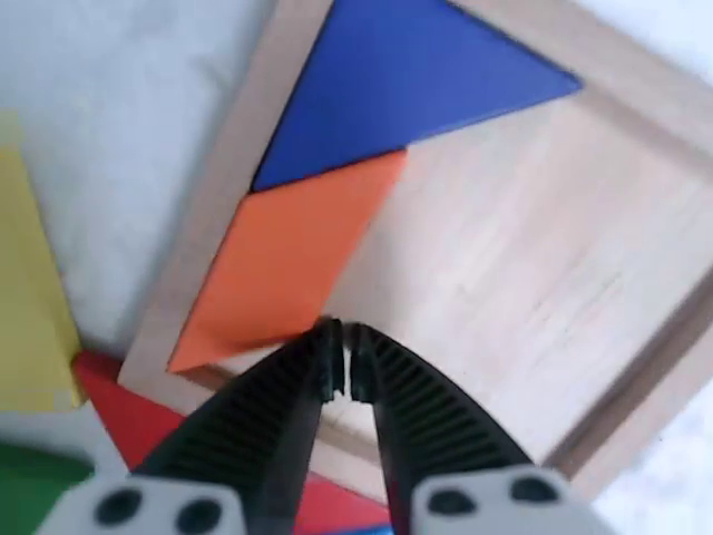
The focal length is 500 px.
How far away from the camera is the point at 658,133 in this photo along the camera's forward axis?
103 mm

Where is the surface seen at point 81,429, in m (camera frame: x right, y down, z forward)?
(-0.078, 0.044, 0.136)

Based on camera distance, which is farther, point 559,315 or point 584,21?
point 559,315

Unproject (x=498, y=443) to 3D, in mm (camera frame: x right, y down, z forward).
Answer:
(23, 31, 88)

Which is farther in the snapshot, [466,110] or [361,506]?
[361,506]

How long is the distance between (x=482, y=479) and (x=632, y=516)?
0.323ft

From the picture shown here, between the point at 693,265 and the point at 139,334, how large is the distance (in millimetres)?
128

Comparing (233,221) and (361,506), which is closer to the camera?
(233,221)

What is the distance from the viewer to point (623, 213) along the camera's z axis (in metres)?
0.109

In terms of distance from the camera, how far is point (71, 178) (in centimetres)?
10.8

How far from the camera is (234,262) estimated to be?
0.367 feet

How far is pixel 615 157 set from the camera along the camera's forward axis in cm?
10.5

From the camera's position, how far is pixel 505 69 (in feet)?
0.318

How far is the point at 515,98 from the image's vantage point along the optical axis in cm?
9.9

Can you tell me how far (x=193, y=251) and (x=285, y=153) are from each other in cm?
3.0

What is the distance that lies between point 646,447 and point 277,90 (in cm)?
12.6

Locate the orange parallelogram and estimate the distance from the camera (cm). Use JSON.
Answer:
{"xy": [283, 262], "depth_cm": 11.2}

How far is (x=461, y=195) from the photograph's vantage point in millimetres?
108
